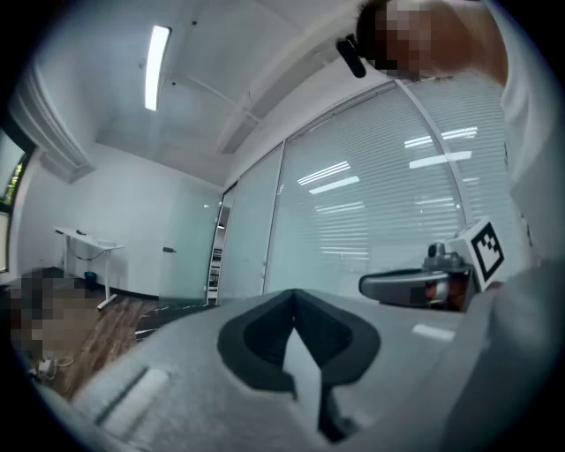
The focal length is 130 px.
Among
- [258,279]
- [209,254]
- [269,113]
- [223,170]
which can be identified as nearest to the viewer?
[258,279]

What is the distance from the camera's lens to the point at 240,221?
1539mm

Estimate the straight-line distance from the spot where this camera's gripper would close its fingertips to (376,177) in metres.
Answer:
0.682

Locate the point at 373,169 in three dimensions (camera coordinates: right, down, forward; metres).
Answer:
(0.441, -0.276, 0.573)

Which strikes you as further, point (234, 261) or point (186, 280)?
point (186, 280)

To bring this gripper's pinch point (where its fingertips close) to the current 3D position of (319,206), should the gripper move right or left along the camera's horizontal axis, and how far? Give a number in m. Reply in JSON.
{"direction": "right", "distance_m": 0.188}

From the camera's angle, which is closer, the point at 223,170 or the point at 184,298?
the point at 184,298

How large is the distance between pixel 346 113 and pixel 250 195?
48.83 inches

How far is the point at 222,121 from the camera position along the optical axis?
2.080m

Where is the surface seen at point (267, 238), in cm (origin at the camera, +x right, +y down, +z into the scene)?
(-14.3, 11.9, 103.7)

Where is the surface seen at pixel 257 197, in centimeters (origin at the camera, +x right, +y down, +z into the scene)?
(-30.0, -27.5, 135.5)

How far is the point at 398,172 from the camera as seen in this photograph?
0.480m

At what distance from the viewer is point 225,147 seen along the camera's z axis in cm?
270.3

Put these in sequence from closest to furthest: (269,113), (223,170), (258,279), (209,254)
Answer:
(258,279)
(269,113)
(209,254)
(223,170)

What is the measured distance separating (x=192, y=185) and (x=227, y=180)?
722 mm

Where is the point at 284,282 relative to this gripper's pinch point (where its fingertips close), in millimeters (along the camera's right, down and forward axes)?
(-17, 327, 713)

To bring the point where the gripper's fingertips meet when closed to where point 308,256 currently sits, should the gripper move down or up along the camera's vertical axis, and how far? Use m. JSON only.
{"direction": "down", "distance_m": 0.135}

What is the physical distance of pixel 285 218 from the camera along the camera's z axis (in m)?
0.960

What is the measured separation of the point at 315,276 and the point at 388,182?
59.6cm

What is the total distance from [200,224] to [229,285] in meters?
1.510

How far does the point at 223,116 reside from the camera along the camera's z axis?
6.505ft

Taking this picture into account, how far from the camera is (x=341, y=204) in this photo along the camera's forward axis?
2.208 ft

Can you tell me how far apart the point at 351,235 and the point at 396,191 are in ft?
0.947

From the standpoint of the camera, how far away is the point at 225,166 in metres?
2.879

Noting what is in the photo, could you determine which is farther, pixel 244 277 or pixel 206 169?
pixel 206 169

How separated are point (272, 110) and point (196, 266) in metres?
3.056

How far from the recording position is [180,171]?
6.917 feet
